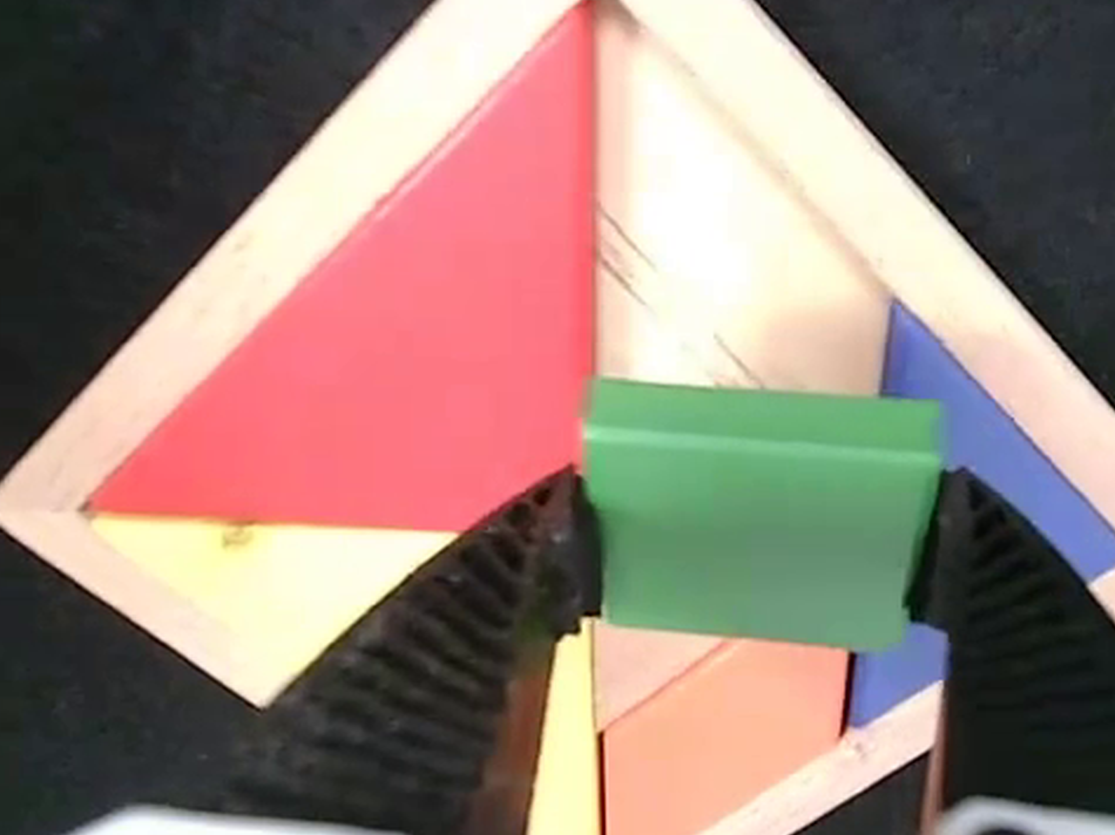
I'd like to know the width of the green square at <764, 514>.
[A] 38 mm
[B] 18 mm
[A] 38 mm
